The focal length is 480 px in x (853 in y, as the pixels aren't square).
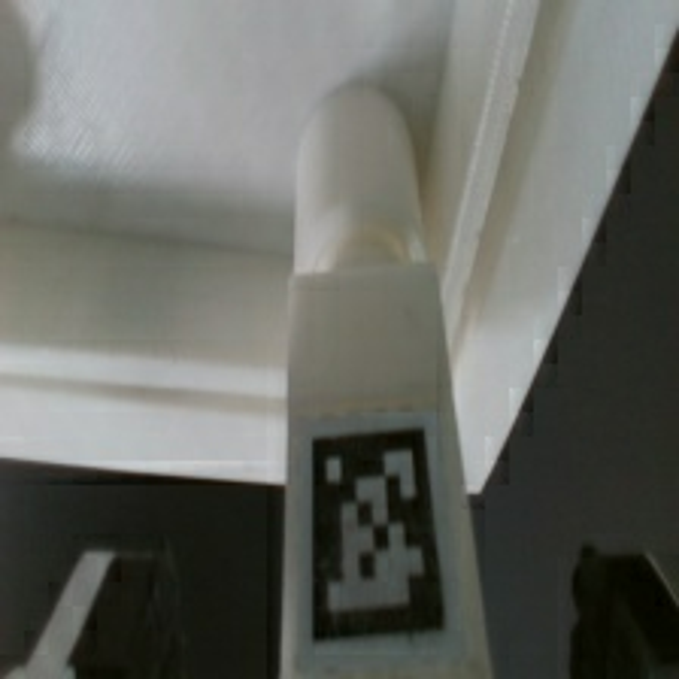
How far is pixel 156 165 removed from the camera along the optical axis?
132 millimetres

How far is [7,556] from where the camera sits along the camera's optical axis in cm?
22.5

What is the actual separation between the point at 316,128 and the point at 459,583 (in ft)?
0.246

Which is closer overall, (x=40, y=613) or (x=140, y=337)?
(x=140, y=337)

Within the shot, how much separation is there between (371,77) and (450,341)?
0.143ft

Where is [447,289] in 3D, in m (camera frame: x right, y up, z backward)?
(0.025, 0.006, -0.118)

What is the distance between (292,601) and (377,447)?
0.85 inches

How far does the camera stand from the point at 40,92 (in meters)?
0.122

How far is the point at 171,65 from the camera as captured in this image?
120 millimetres

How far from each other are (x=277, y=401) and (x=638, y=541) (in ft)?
0.653

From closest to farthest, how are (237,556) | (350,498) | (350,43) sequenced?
(350,498) < (350,43) < (237,556)

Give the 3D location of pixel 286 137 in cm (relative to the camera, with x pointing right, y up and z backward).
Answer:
(-1.6, 3.0, -13.0)

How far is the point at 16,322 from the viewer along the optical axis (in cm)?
12.5

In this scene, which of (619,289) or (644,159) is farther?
(619,289)

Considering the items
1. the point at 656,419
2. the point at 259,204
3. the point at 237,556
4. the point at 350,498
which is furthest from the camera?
the point at 237,556

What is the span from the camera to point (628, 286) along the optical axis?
16.1 cm

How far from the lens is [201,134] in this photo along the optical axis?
129 mm

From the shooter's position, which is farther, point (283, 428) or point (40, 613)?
point (40, 613)

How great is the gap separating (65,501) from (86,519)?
0.011 metres

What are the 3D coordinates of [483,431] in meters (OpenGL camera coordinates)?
(0.042, -0.017, -0.144)

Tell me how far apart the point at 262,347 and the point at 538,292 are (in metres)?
0.073

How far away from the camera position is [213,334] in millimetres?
133

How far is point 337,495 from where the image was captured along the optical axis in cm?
8.5
